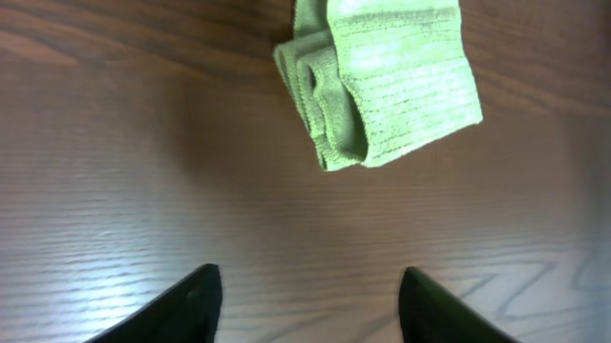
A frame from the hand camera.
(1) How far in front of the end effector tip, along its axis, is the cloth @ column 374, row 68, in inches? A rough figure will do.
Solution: 6 in
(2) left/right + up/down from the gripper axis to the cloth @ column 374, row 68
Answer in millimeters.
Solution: Right: 45 mm / up: 44 mm
